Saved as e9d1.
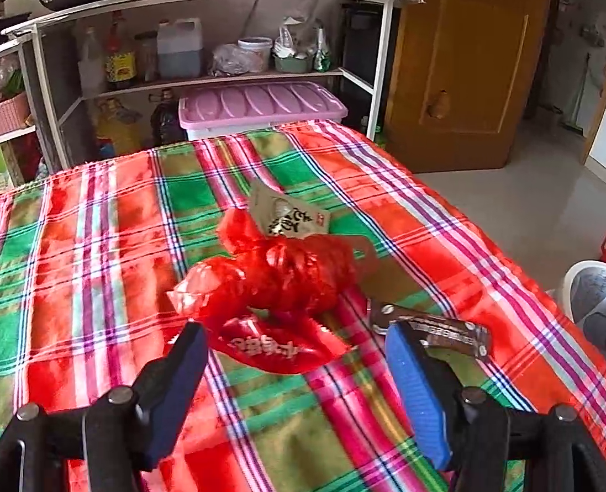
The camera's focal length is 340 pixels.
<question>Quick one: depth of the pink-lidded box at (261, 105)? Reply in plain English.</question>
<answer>The distance between the lens and the pink-lidded box at (261, 105) is 39.5 inches.</answer>
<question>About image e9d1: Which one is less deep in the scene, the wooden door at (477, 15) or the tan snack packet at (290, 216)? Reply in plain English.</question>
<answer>Looking at the wooden door at (477, 15) and the tan snack packet at (290, 216), the camera sits closer to the tan snack packet.</answer>
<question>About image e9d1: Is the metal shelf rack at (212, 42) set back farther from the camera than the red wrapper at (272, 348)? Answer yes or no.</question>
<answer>yes</answer>
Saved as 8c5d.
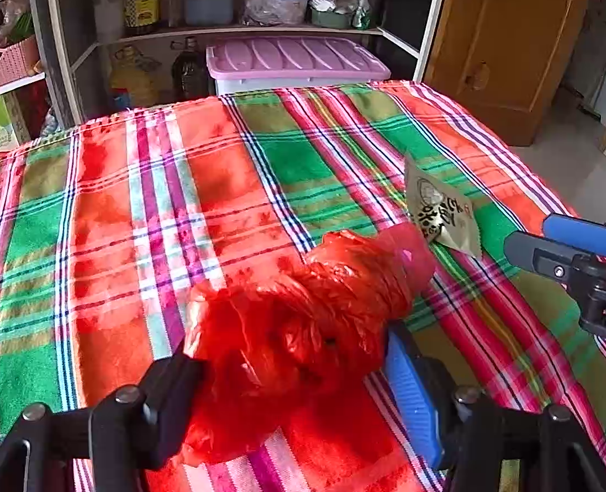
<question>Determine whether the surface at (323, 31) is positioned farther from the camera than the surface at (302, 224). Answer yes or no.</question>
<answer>yes</answer>
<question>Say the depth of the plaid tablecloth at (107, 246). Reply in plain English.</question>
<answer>The depth of the plaid tablecloth at (107, 246) is 6.5 inches.</answer>
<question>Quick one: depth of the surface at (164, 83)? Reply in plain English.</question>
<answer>The camera's distance to the surface at (164, 83) comes out to 39.6 inches.</answer>
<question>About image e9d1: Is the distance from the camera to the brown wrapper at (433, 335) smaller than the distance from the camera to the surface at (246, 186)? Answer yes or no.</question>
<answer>yes</answer>
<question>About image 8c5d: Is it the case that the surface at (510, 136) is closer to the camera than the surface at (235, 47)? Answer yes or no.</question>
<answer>no</answer>
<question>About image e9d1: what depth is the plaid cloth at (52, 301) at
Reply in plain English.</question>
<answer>Seen from the camera, the plaid cloth at (52, 301) lies at a depth of 7.8 inches.</answer>
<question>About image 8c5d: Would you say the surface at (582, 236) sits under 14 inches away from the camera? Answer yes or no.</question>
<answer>yes</answer>
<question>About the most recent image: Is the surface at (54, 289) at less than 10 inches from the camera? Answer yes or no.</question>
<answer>yes</answer>
